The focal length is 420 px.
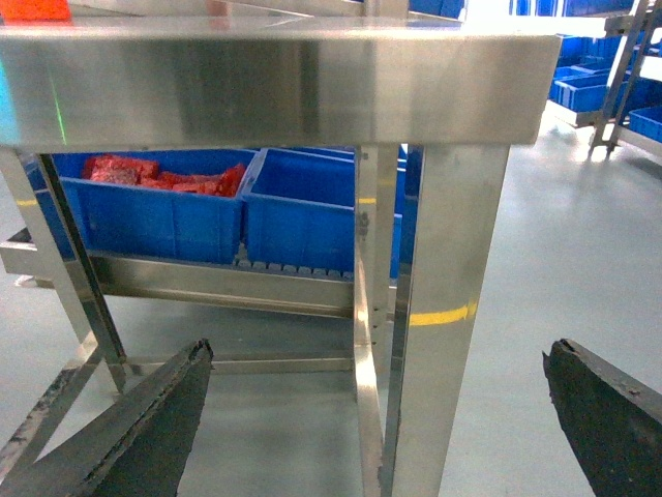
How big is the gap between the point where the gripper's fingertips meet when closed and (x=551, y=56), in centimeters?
14.2

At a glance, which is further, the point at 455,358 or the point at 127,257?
the point at 127,257

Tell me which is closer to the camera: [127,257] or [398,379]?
[398,379]

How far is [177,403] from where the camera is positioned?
8.2cm

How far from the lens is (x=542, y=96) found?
0.17 meters

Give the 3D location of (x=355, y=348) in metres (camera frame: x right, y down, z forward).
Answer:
(0.035, 0.196, 0.876)

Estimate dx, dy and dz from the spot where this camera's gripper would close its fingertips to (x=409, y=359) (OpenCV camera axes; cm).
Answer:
(3.0, 3.4, 12.5)

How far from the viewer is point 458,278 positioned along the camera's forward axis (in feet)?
0.69

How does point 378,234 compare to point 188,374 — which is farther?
point 378,234

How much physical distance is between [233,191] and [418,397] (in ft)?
3.09

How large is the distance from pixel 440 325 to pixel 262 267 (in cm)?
77.8

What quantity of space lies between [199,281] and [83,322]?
247 millimetres

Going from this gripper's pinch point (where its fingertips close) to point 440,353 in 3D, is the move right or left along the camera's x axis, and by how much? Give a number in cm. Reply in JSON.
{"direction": "right", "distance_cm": 4.7}

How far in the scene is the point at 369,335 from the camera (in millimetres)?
877

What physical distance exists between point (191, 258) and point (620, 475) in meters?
0.98

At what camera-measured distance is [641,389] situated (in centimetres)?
8.3

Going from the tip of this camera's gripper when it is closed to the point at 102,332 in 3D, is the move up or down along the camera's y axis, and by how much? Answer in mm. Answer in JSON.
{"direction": "down", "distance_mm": 146}

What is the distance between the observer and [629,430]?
7.5 cm

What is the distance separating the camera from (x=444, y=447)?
0.885 ft

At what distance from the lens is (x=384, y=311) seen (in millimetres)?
884

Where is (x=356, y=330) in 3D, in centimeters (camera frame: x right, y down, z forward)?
(3.7, 15.7, 86.9)

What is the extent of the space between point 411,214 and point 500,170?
0.152ft

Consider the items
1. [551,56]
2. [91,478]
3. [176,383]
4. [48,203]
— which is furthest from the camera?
[48,203]

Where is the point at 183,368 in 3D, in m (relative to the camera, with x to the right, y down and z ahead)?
(-0.032, 0.023, 0.085)

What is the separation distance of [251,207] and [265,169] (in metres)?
0.24

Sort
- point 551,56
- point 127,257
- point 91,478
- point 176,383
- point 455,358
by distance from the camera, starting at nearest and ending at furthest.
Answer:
point 91,478
point 176,383
point 551,56
point 455,358
point 127,257

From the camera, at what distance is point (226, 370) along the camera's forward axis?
1024mm
